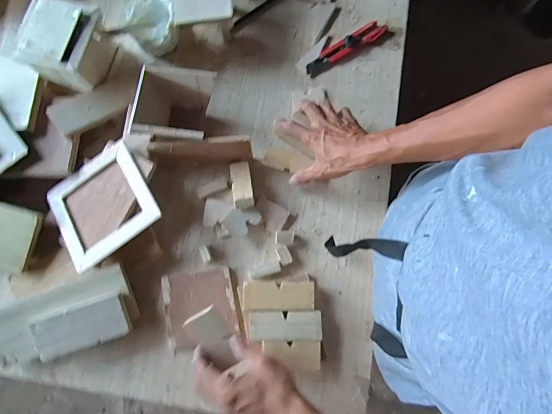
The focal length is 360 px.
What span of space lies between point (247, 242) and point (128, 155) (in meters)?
0.233

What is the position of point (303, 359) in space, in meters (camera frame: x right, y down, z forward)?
(0.040, 0.225, 0.525)

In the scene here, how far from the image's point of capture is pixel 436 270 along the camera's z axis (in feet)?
1.012

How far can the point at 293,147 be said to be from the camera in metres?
0.616

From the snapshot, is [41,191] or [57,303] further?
[41,191]

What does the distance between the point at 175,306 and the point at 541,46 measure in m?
2.023

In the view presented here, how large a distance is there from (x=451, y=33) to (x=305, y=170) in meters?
1.642

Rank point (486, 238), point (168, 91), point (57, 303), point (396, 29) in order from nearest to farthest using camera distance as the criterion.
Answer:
point (486, 238), point (57, 303), point (168, 91), point (396, 29)

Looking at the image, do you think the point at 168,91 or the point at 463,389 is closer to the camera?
the point at 463,389

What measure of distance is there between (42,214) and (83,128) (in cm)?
15.3

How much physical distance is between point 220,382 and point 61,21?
1.893 feet

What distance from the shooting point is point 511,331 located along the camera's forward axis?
20.2cm

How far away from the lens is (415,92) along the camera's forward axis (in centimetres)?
189.0

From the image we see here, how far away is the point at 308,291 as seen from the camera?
21.56 inches

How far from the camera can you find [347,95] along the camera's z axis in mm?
640

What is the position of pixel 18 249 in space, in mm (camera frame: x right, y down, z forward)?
(-406, 67, 561)

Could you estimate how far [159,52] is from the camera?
2.119ft

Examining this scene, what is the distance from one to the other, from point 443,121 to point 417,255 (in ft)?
0.572

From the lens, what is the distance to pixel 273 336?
0.531m

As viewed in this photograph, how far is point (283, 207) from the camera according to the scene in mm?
594

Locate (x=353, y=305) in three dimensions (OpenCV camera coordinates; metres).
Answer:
(0.122, 0.156, 0.562)

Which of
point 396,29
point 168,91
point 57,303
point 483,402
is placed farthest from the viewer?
point 396,29

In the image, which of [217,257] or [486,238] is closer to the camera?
[486,238]
